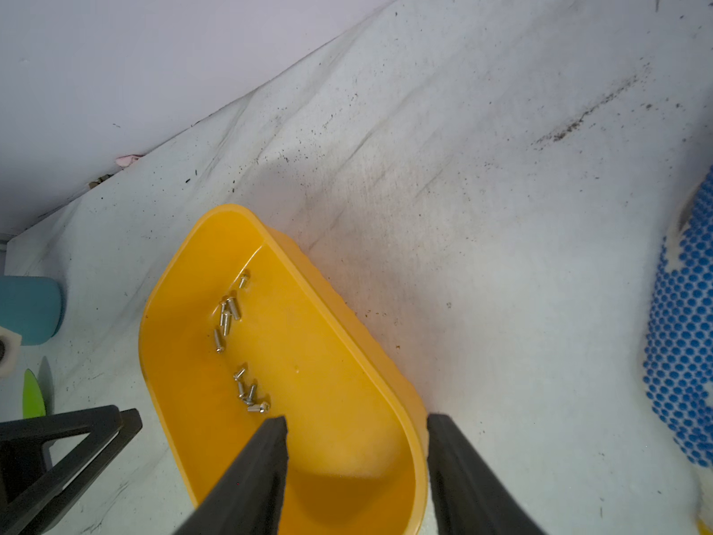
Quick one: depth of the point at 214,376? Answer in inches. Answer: 11.5 inches
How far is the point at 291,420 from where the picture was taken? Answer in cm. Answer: 26.7 centimeters
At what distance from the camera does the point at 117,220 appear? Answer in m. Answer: 0.433 meters
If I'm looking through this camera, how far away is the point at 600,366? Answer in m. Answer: 0.176 meters
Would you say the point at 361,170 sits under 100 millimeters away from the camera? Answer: no
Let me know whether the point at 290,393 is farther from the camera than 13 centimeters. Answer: yes
